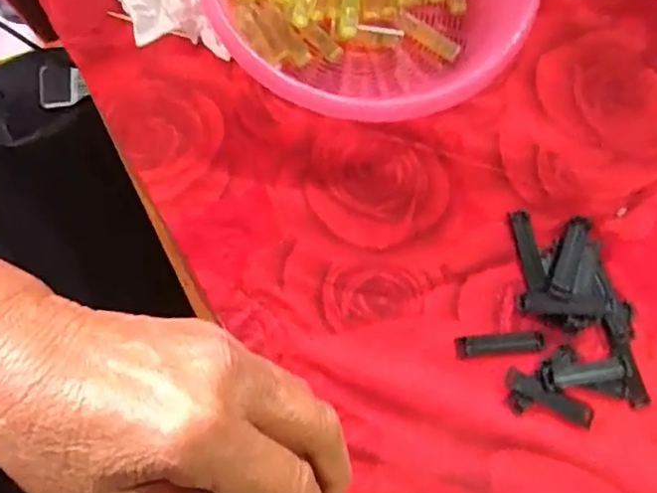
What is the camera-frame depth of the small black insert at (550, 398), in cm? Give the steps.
Opposite edges: (506, 395), (593, 414)
True span across the line of sight ≈ 4.4 cm
Span in the image = √((593 − 506)² + (414 − 395)²) = 89 px
Focal length ≈ 600 px
Distance from the camera = focal length × true span ÷ span in the image = 600 × 4.4 ÷ 89 = 29.7 cm
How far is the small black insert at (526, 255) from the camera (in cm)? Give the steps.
Opposite edges: (516, 210), (538, 290)
True span across the line of sight ≈ 4.4 cm
Span in the image = √((538 − 516)² + (290 − 210)²) = 83 px
Distance from the camera = focal length × true span ÷ span in the image = 600 × 4.4 ÷ 83 = 31.8 cm
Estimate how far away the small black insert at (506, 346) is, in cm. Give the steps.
Opposite edges: (455, 348), (545, 341)
True span across the line of sight ≈ 4.6 cm
Span in the image = √((545 − 455)² + (348 − 341)²) = 90 px
Distance from the camera = focal length × true span ÷ span in the image = 600 × 4.6 ÷ 90 = 30.7 cm
